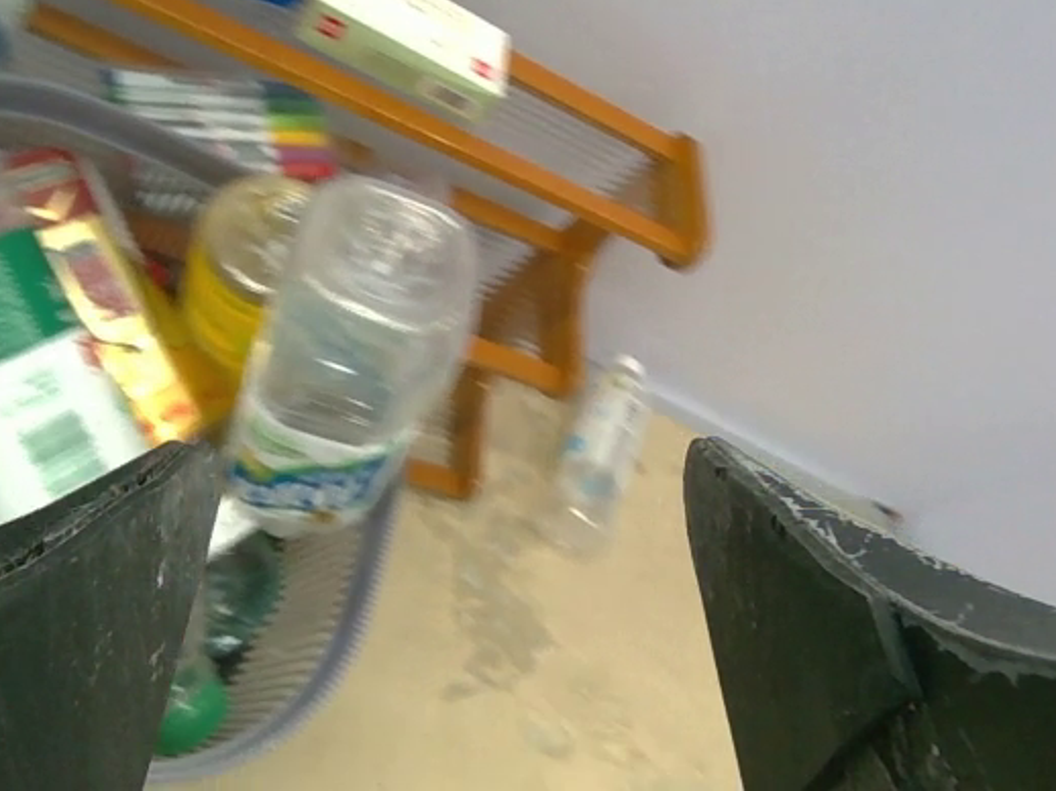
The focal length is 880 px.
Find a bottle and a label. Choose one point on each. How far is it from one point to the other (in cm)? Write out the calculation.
Bottle: pixel (361, 341), depth ≈ 26.4 cm
Label: pixel (13, 418), depth ≈ 27.0 cm
Difference in the image plane ≈ 11.2 cm
Depth difference = 27.0 - 26.4 = 0.6 cm
Total distance = √(difference in the image plane² + depth difference²) = √(11.2² + 0.6²) = 11.2 cm
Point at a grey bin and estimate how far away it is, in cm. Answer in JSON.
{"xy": [13, 109], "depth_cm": 36.2}
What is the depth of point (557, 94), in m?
0.570
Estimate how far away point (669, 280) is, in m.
0.788
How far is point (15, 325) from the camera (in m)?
0.273
